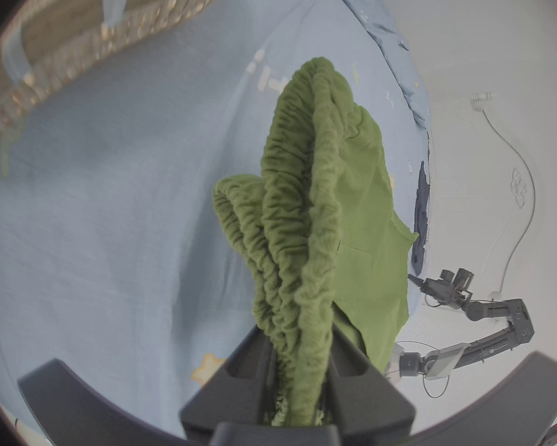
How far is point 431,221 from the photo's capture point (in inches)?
30.24

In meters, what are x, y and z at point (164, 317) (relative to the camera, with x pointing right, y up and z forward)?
(-0.072, -0.057, 0.089)

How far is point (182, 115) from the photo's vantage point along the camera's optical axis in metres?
0.090

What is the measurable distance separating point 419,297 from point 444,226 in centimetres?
41.4

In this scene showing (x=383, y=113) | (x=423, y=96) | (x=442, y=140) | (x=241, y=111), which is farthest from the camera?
(x=442, y=140)

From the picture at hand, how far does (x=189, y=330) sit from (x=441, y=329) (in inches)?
43.96

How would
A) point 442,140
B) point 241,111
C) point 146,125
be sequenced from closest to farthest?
1. point 146,125
2. point 241,111
3. point 442,140

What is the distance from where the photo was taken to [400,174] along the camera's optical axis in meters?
0.366

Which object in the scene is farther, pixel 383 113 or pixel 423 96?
pixel 423 96

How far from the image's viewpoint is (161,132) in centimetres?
8.4

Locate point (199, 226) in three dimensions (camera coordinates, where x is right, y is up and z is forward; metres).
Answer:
(-0.049, -0.002, 0.103)

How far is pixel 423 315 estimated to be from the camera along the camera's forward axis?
0.668 m

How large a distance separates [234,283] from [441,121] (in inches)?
58.44

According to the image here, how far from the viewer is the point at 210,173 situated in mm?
105

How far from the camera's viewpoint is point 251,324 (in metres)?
0.128

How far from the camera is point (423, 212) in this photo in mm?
539

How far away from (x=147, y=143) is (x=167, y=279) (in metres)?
0.079

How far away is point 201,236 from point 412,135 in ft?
2.567

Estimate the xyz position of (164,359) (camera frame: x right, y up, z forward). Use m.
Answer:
(-0.078, -0.090, 0.086)

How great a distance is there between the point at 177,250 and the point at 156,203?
3.0 centimetres

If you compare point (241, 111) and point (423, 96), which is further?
point (423, 96)

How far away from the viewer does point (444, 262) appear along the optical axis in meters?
0.667
